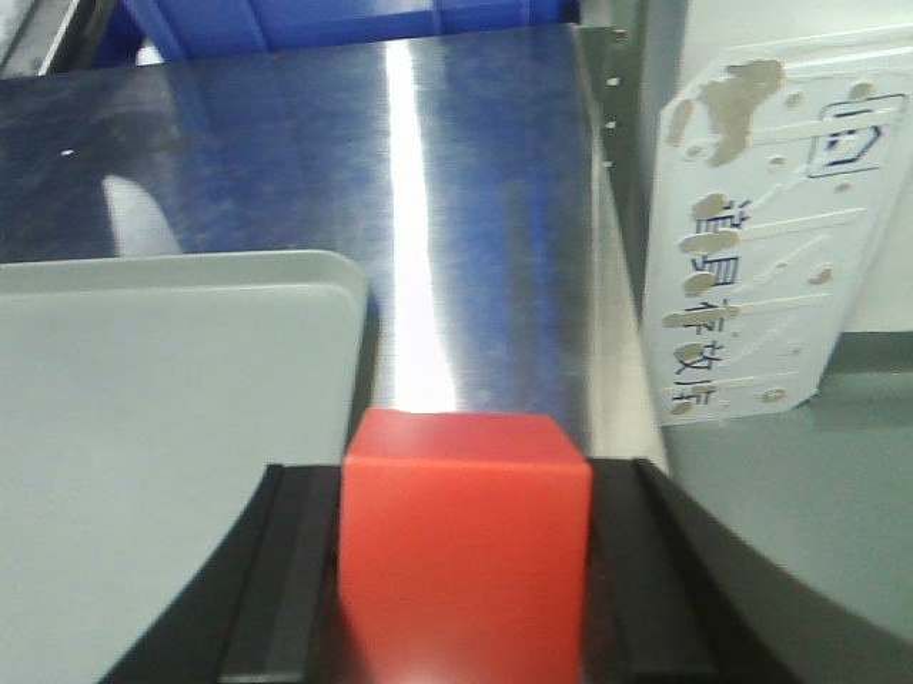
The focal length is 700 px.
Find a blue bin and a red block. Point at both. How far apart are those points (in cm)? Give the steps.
Blue bin: at (189, 29), depth ≈ 52.5 cm
Red block: at (464, 523), depth ≈ 9.4 cm
Difference in the image plane ≈ 31.9 cm
Depth difference = 52.5 - 9.4 = 43.1 cm
Straight-line distance = √(difference in the image plane² + depth difference²) = √(31.9² + 43.1²) = 53.6 cm
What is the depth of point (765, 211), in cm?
82.8
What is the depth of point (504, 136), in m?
0.42
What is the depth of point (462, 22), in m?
0.51
